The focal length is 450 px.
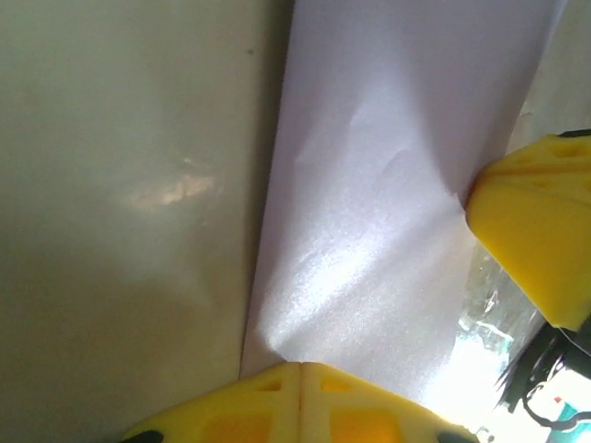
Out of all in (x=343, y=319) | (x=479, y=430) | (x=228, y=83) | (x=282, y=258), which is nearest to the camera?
(x=228, y=83)

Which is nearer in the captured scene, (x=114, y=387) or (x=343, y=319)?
(x=114, y=387)

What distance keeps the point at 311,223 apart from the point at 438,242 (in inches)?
2.26

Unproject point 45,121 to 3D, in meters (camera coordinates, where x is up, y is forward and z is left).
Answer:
(0.010, 0.042, 0.024)

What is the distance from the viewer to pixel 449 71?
0.301ft

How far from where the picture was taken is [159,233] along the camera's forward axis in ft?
0.18

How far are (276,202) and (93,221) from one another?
0.03m

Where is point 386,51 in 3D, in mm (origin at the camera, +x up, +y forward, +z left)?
(28, 74, -15)

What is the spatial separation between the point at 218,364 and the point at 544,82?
0.420ft

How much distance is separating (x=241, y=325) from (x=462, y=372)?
170 millimetres

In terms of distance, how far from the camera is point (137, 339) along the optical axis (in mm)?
60

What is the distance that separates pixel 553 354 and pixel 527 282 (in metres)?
0.32

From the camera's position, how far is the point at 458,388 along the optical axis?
216 mm

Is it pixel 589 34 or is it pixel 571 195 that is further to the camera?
pixel 589 34

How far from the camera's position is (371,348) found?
118 mm

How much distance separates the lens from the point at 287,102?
0.06 m

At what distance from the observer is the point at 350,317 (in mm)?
102

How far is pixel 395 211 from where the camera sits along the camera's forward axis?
0.10 metres

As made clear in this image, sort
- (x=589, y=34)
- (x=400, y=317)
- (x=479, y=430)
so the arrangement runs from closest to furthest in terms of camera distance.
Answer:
(x=400, y=317)
(x=589, y=34)
(x=479, y=430)

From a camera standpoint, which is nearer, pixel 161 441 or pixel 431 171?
pixel 161 441

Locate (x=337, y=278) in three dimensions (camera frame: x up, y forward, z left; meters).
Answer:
(-0.012, 0.092, -0.009)

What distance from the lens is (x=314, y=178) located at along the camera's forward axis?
0.07 meters

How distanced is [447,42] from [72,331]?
0.08 m
